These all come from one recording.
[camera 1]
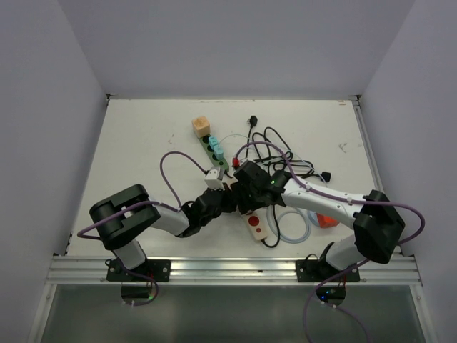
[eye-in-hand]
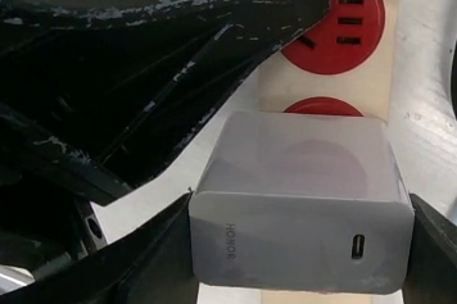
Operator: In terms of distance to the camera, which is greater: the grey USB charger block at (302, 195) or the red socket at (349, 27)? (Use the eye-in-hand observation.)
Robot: the red socket
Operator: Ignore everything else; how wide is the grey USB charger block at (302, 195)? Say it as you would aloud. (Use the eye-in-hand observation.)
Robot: two inches
